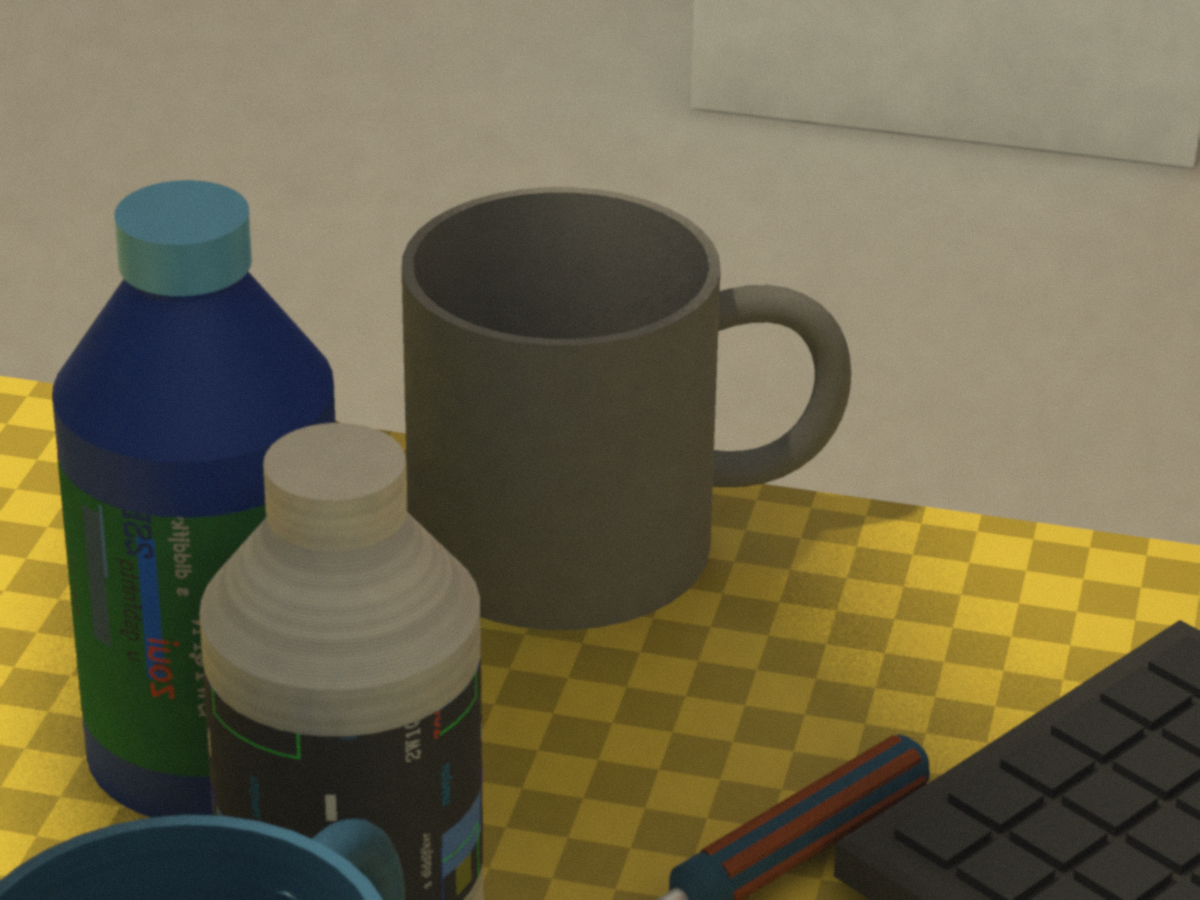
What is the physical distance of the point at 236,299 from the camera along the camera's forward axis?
72.6cm

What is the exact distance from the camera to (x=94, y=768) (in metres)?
0.788

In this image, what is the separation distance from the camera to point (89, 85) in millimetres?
2453

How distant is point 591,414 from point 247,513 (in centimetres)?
11.3

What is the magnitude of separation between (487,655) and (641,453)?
6.7 centimetres

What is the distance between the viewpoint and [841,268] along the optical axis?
223.1 cm

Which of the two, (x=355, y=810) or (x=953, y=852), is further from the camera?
(x=953, y=852)

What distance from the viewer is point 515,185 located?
7.634 feet

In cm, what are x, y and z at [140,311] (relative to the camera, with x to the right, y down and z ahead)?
(-10.3, -3.1, 72.3)

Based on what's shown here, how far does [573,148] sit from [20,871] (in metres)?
1.782

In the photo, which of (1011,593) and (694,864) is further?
(1011,593)

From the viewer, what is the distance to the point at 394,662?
684 millimetres

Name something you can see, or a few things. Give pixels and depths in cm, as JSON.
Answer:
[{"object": "mug", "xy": [583, 423], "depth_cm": 81.1}]

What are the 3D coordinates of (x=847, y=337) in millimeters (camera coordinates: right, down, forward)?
(165, -75, 2153)

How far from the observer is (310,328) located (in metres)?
2.155

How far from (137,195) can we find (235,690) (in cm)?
11.8

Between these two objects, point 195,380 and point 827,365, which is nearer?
point 195,380

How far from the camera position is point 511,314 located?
2.891 feet
